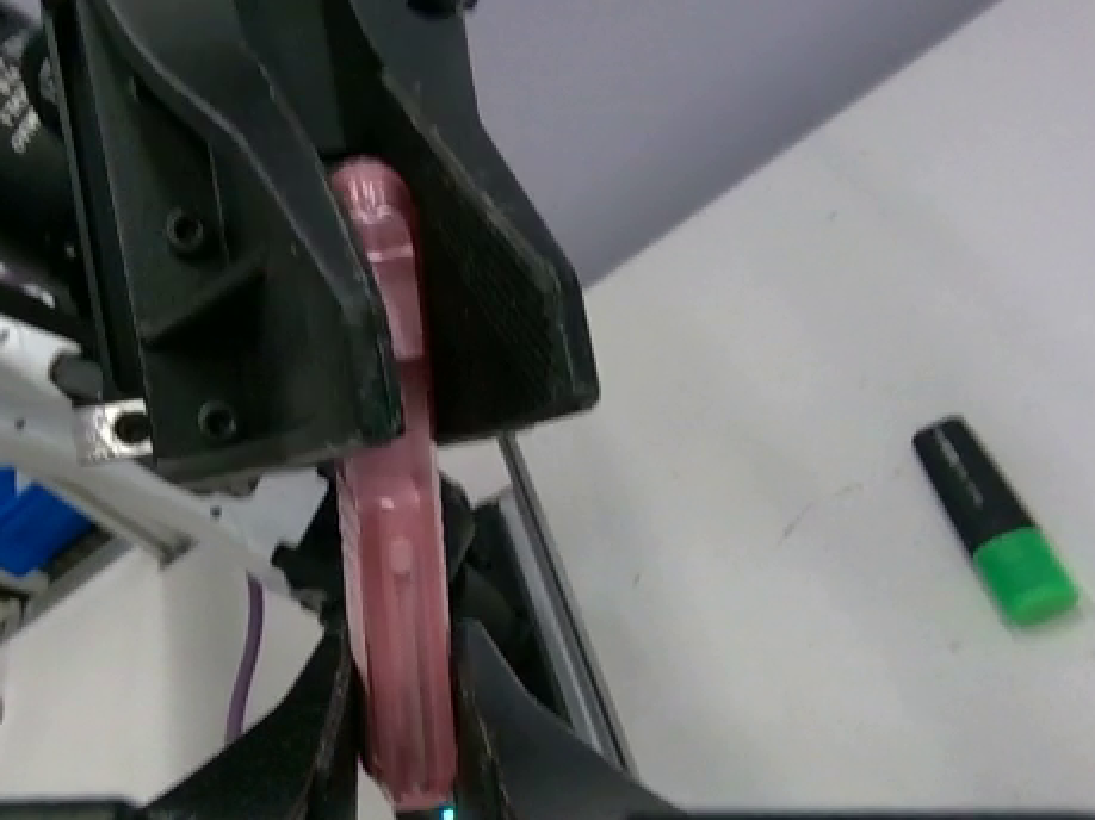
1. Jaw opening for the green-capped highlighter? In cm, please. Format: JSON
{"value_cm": 2.7}
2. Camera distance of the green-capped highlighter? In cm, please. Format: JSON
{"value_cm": 37.9}
